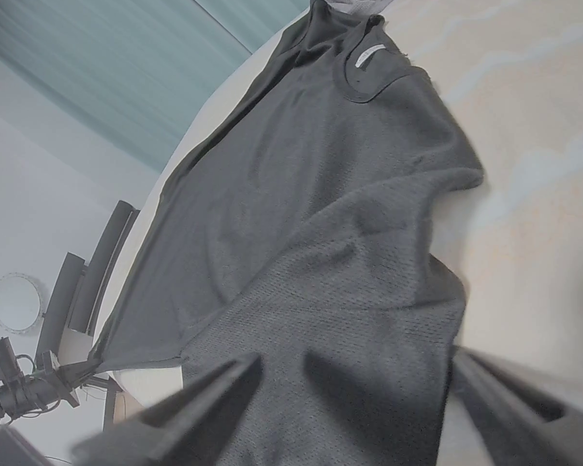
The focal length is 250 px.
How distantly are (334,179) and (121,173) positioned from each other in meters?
2.882

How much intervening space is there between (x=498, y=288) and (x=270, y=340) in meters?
0.127

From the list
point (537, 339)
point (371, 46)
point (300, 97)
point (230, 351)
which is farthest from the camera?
point (300, 97)

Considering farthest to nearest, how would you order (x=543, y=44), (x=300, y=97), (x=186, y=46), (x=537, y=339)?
(x=186, y=46) → (x=300, y=97) → (x=543, y=44) → (x=537, y=339)

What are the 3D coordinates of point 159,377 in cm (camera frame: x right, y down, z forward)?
(-13.4, 13.9, 21.8)

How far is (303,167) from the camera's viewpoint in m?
0.175

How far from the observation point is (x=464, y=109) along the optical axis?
0.323 feet

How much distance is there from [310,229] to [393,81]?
0.112 m

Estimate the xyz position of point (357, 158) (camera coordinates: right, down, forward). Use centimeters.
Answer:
(3.7, -4.4, 13.8)

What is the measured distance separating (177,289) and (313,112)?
0.227m

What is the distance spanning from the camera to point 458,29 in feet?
0.417

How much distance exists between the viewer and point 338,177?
0.143m

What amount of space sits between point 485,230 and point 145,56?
2234 mm

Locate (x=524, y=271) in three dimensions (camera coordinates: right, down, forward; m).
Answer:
(0.072, 0.013, 0.056)

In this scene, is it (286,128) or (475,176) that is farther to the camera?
(286,128)

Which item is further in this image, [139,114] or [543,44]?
[139,114]

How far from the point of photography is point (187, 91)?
173.7cm

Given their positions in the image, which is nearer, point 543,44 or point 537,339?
point 537,339

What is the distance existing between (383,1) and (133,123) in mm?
2498

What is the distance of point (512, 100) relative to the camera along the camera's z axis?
0.259 ft

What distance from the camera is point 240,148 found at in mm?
306

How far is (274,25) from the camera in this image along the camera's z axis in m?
1.252

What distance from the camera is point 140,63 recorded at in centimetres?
155.3
